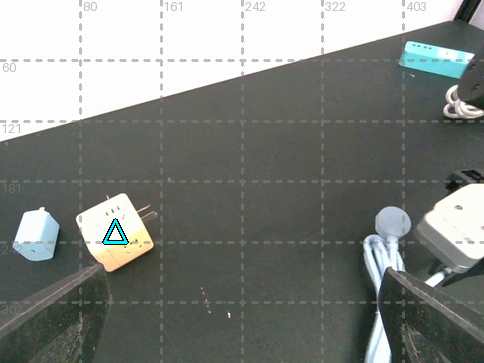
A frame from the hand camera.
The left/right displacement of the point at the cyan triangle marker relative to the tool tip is 5.3 inches to the left.
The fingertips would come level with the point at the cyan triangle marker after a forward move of 7.1 inches.
